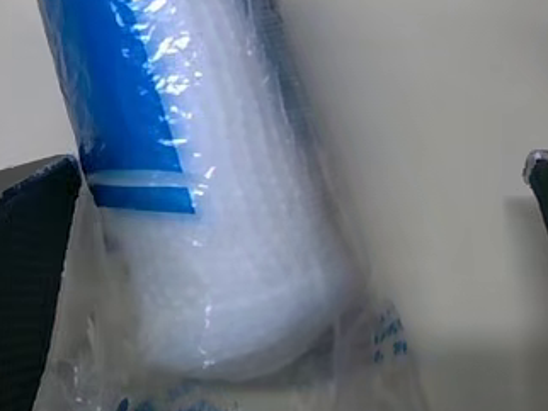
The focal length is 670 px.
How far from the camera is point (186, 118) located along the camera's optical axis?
0.299ft

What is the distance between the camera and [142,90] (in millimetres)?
92

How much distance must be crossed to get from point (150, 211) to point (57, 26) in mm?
34

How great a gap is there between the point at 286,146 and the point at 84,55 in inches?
1.29

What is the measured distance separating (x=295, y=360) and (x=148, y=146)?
0.126ft

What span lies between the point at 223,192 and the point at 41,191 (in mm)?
24

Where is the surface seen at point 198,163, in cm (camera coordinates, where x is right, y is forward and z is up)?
(-1.0, 9.0, 0.6)

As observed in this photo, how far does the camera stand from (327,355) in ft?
0.334

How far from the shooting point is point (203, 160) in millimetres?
90

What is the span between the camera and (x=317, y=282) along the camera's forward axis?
0.092 meters

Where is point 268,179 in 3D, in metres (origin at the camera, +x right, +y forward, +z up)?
(-0.001, 0.092, 0.004)

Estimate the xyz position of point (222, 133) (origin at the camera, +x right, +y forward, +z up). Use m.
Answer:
(-0.007, 0.091, 0.010)

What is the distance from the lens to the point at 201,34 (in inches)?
3.68

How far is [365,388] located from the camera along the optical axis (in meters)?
0.107

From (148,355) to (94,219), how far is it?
0.085 ft

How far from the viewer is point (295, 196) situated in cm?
9.3

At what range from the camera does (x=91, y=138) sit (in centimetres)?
9.6

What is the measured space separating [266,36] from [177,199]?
30 mm
